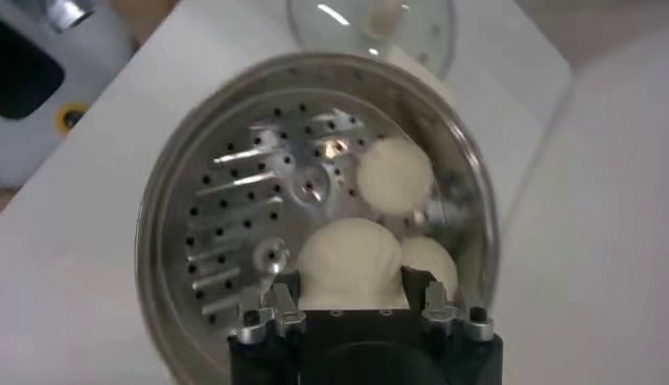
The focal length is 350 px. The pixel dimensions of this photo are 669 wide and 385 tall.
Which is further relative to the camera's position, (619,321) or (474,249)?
(619,321)

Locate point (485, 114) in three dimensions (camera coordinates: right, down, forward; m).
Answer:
(0.256, -0.145, 0.592)

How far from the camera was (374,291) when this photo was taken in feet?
0.713

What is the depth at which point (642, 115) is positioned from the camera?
521mm

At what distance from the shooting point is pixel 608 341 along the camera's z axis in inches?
15.67

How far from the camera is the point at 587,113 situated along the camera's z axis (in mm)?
604

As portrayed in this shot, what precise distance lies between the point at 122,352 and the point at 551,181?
0.676 m

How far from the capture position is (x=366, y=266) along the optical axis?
22.2cm

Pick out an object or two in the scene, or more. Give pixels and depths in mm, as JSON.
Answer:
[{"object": "baozi", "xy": [350, 266], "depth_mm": 222}]

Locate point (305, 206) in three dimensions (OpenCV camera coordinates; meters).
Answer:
(-0.030, 0.007, 0.326)

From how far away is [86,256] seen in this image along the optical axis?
15.14 inches

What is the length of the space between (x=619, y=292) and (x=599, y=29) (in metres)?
0.577

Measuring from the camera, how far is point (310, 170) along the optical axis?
0.329 metres

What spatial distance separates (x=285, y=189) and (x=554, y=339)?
1.323 ft

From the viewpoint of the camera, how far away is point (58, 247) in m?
0.376

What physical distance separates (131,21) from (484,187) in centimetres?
104.9

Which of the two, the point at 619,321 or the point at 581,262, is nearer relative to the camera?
the point at 619,321

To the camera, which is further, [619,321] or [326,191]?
[619,321]
